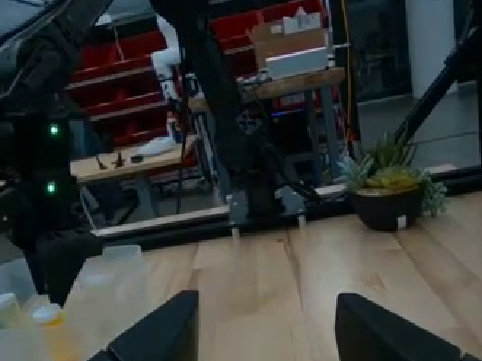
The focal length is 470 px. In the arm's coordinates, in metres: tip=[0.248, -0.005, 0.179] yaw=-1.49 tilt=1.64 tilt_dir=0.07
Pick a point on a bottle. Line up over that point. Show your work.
Bottle: pixel (47, 313)
Going straight down, the gripper lands: below the picture
Error right in the picture ≈ -0.220 m
Error up in the picture ≈ 0.325 m
Picture right, in the arm's axes = (cos(yaw), sin(yaw)) = (cos(-1.49), sin(-1.49)) = (0.081, -0.997)
Picture up, in the arm's axes = (-sin(yaw), cos(yaw)) = (0.997, 0.081)
Move = error right × picture right + error up × picture up = -0.220 × (0.081, -0.997) + 0.325 × (0.997, 0.081) = (0.306, 0.246) m
New position = tip + move = (0.248, -0.005) + (0.306, 0.246) = (0.554, 0.241) m
Length of the move = √(0.306² + 0.246²) = 0.393 m
Already lined up (within 0.02 m)? 0.393 ≥ 0.02, so no
